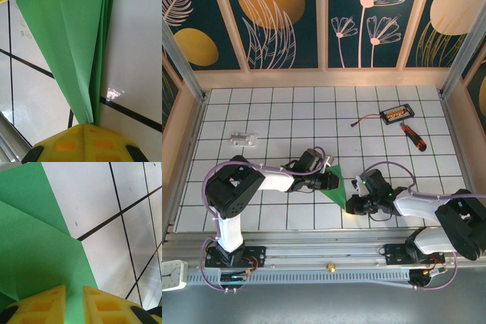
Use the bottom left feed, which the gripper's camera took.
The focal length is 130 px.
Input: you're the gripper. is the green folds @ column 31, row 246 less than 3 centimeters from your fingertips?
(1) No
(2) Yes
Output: 1
